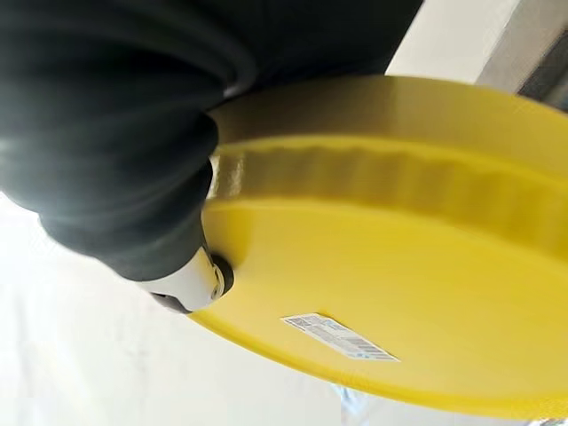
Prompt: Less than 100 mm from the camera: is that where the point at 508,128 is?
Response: yes

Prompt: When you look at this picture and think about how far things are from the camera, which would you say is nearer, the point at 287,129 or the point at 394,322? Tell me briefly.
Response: The closer one is the point at 287,129.

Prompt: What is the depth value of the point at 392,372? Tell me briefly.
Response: About 187 mm from the camera.

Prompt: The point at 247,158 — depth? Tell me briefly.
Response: 71 mm or so.

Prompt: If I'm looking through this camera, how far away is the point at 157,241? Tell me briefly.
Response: Somewhere near 64 mm.

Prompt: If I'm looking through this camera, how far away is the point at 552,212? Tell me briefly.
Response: 51 mm.

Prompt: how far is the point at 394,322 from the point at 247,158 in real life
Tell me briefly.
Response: I get 109 mm.

